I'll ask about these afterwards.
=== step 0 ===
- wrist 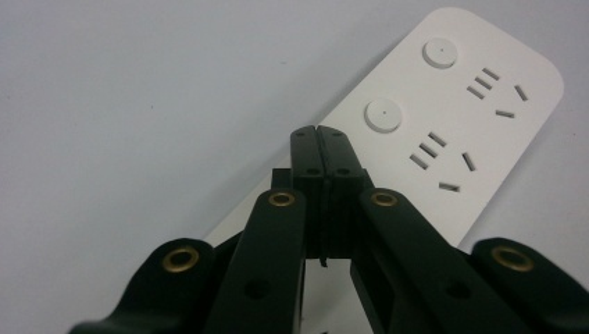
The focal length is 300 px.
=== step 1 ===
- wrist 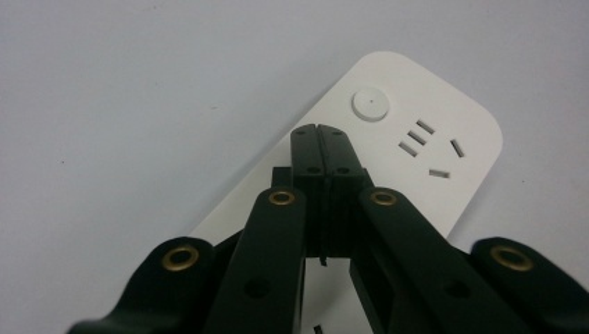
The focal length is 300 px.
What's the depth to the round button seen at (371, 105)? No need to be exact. 123 millimetres
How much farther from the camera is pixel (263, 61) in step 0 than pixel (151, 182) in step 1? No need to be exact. 30 millimetres
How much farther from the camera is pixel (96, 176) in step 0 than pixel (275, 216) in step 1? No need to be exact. 78 millimetres
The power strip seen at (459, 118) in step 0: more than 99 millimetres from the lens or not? Yes
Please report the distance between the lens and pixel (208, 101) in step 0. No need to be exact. 161 millimetres
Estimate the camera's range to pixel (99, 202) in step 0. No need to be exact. 142 millimetres
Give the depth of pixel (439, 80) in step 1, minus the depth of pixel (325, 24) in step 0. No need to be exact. -50 millimetres
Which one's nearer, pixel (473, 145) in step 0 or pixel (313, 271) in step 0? Pixel (313, 271) in step 0
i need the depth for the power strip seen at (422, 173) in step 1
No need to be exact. 114 millimetres
